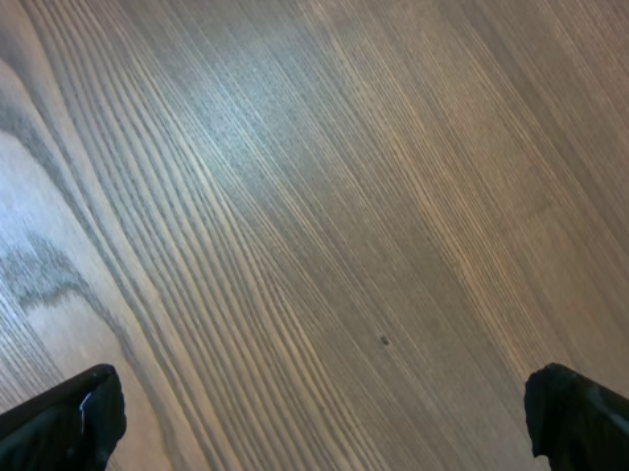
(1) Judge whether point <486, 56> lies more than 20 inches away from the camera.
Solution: no
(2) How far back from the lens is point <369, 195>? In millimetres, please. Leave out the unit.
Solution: 321
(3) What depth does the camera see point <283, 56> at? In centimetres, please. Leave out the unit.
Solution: 32
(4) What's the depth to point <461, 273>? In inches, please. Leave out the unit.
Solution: 13
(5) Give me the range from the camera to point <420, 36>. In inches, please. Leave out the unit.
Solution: 13
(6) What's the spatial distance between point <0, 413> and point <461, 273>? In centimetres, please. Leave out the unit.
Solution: 33
